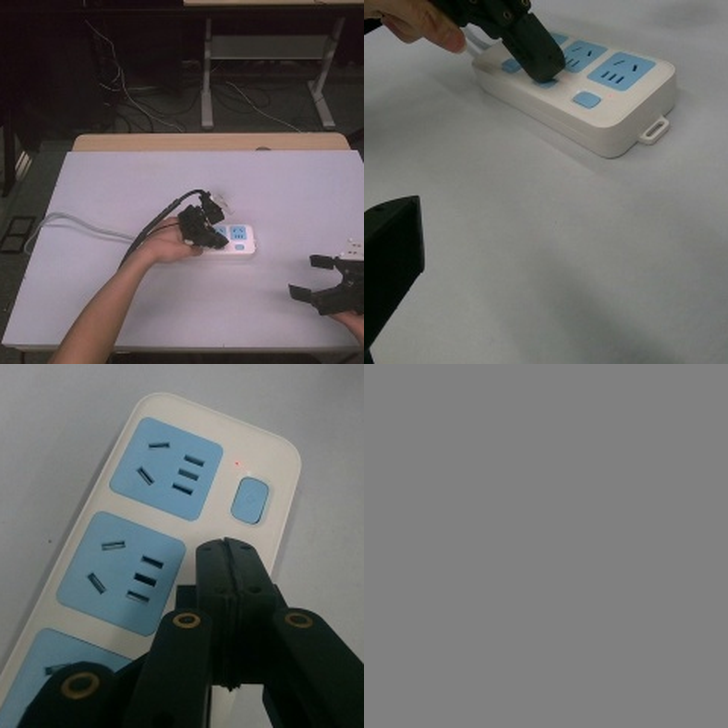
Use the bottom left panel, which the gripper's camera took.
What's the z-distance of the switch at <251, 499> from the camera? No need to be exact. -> roughly 12 cm
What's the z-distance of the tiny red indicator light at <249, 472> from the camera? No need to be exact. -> roughly 13 cm
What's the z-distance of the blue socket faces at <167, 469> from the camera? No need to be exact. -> roughly 12 cm
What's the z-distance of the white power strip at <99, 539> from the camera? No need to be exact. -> roughly 11 cm
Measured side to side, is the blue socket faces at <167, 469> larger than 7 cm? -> no
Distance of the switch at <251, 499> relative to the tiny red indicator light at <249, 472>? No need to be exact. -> roughly 1 cm
